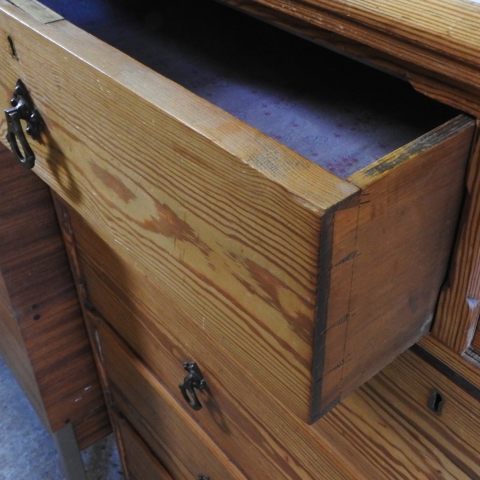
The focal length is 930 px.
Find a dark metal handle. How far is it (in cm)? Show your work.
Location: (16, 128)
Edge pixels: (19, 80), (26, 167)
Size in pixels = sqrt((26 - 19)^2 + (167 - 80)^2) = 87 px
Actual size: about 7.2 cm
Depth = focal length * actual size / size in pixels = 930 * 7.2 / 87 = 77.0 cm
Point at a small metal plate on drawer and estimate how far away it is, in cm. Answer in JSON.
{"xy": [31, 6], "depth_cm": 71.5}
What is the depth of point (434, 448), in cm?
70.5
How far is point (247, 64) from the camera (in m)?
0.90
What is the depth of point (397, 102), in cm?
79.5
